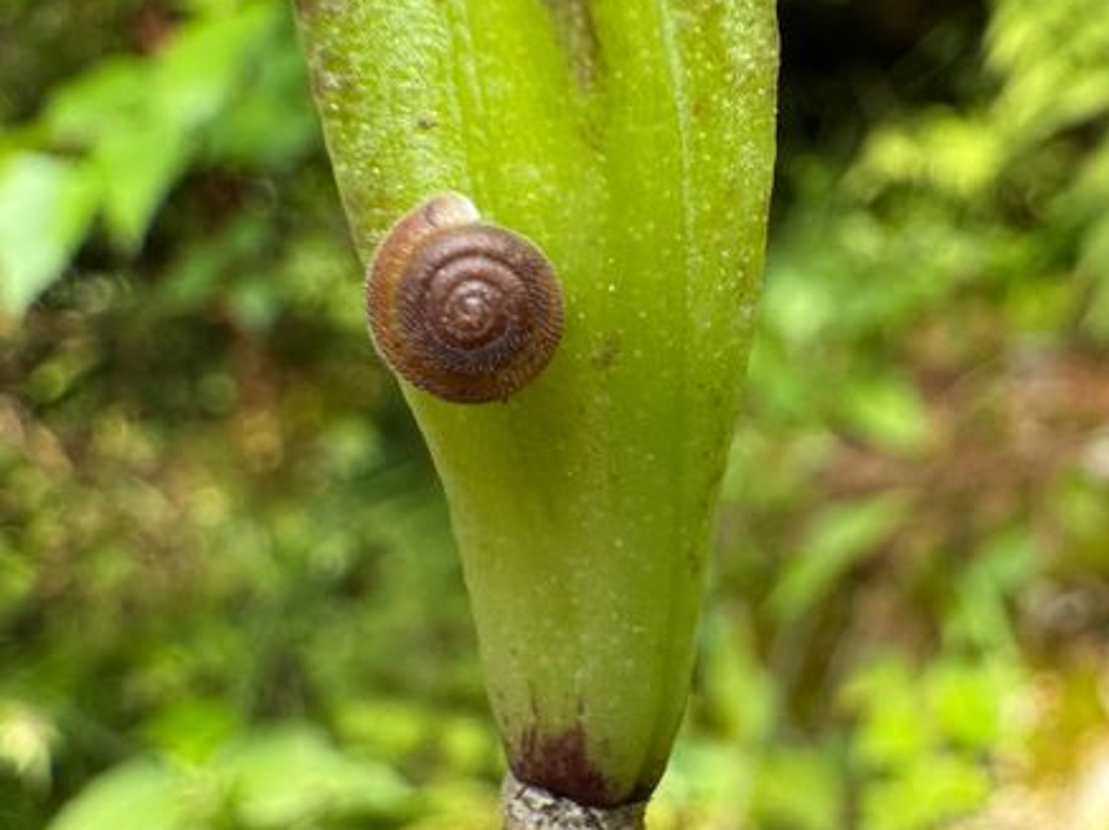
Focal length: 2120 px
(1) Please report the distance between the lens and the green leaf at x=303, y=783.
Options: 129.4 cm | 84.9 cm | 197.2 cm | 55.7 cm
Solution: 55.7 cm
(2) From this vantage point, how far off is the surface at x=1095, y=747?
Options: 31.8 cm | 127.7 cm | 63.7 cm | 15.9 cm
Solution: 63.7 cm
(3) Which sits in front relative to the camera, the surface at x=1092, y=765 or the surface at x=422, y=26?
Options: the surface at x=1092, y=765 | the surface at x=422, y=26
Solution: the surface at x=422, y=26
